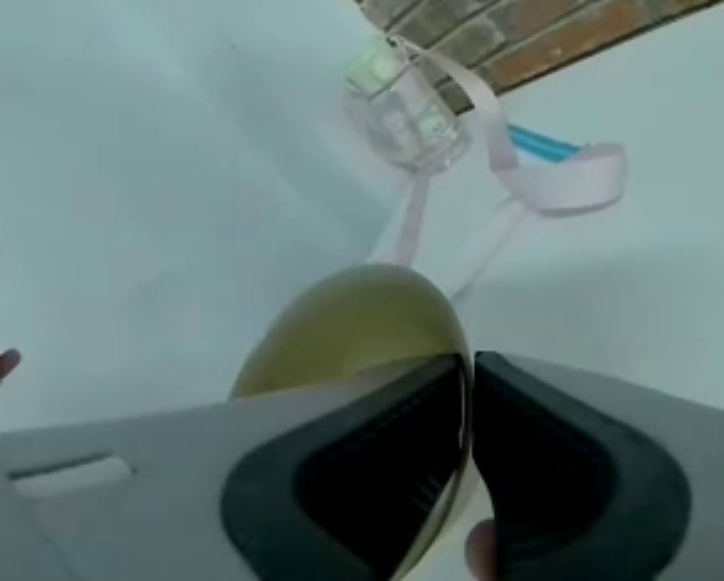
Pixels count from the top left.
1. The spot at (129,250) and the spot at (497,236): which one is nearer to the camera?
The spot at (497,236)
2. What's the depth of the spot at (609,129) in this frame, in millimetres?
253 mm
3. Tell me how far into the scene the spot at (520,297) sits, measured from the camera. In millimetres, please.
246 mm
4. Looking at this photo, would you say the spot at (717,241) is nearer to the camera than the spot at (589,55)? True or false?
True
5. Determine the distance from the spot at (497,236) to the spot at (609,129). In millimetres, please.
141 mm
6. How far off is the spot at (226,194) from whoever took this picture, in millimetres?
563 mm
